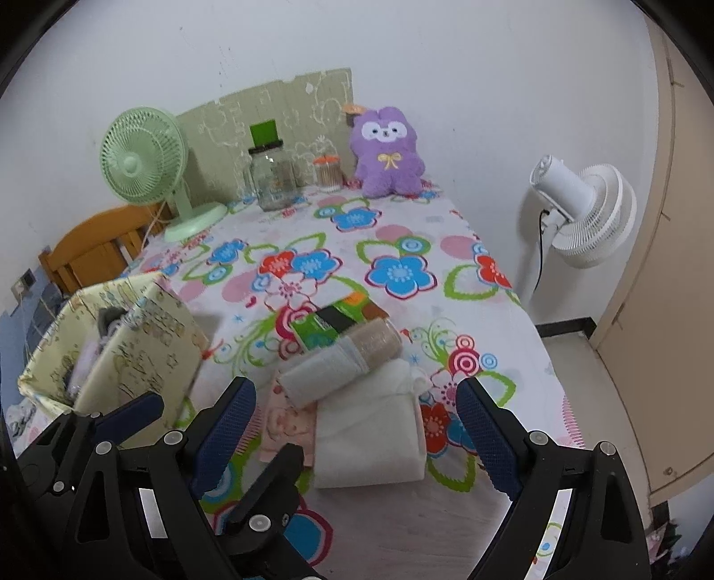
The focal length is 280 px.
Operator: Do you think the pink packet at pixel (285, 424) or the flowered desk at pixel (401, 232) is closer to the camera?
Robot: The pink packet.
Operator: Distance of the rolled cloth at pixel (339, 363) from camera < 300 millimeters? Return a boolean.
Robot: True
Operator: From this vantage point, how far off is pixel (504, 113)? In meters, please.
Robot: 0.475 meters.
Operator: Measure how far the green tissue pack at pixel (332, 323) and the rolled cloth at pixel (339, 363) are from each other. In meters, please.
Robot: 0.049 meters.
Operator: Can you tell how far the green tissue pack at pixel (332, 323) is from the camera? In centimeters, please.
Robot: 22.2 centimeters.
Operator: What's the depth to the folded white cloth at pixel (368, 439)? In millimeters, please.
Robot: 158 millimeters.
